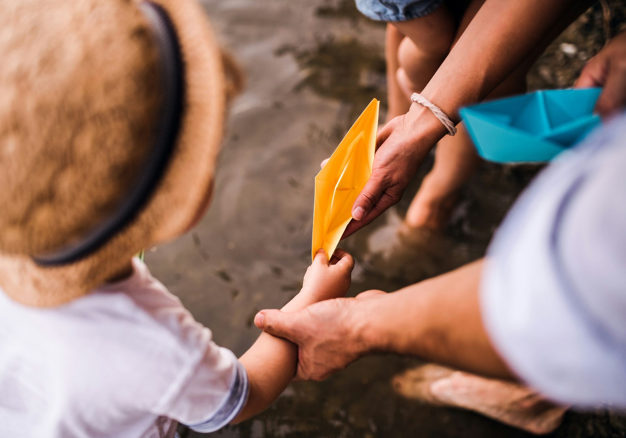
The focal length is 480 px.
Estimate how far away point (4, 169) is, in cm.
30.1
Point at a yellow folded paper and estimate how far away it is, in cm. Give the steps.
Location: (344, 180)
Edge pixels: (313, 257), (375, 99)
Apparent size = √((375 - 313)² + (257 - 99)²) = 170 px
Actual size ≈ 19.0 cm
Depth = focal length · actual size / apparent size = 480 · 19.0 / 170 = 53.6 cm
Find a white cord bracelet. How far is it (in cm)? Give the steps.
Location: (436, 112)
Edge pixels: (414, 93), (455, 131)
Apparent size = √((455 - 414)² + (131 - 93)²) = 56 px
Actual size ≈ 6.1 cm
Depth = focal length · actual size / apparent size = 480 · 6.1 / 56 = 52.3 cm
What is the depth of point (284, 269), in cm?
74.2
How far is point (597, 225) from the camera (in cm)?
28.1
